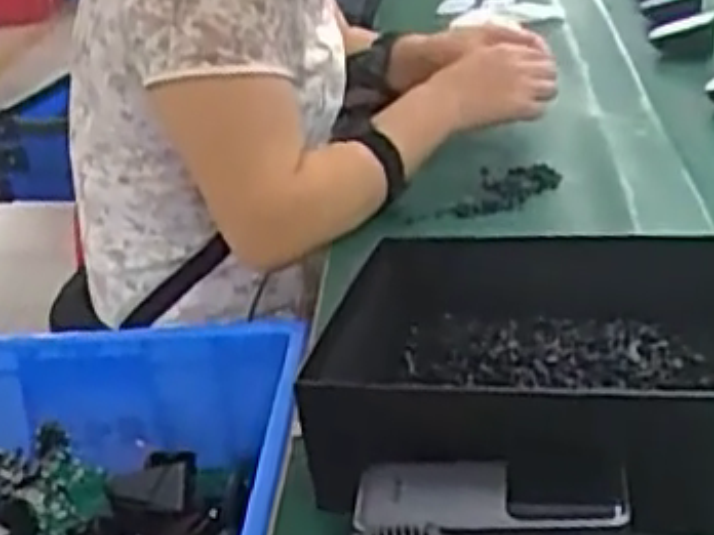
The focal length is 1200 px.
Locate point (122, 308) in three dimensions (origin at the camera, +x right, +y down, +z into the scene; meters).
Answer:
(-0.225, 0.039, 1.134)

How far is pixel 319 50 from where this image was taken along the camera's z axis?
3.639 ft

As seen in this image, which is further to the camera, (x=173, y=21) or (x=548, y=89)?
(x=548, y=89)

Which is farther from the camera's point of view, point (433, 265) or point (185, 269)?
point (185, 269)

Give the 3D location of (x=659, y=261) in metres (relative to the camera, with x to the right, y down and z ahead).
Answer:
(0.182, -0.004, 0.740)

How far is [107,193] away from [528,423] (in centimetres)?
59.2

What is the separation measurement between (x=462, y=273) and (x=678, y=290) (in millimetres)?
132

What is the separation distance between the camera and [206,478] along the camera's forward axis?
100.7 centimetres

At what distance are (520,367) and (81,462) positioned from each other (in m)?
0.458

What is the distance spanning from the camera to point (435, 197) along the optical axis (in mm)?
1057

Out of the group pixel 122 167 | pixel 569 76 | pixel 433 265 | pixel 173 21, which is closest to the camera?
pixel 433 265

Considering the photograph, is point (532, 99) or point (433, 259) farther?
point (532, 99)

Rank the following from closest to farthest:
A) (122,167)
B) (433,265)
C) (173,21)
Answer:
(433,265)
(173,21)
(122,167)

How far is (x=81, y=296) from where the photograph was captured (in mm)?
1227

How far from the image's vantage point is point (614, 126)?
1.223 meters

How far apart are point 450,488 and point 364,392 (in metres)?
0.072

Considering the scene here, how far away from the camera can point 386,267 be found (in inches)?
31.30

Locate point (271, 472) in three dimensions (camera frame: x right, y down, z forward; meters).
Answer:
(-0.058, 0.138, 0.803)

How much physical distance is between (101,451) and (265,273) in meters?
0.215

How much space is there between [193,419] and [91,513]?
4.68 inches

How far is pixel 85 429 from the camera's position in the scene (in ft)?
3.343

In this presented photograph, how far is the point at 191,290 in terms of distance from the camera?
1102mm

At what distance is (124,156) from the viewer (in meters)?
1.066
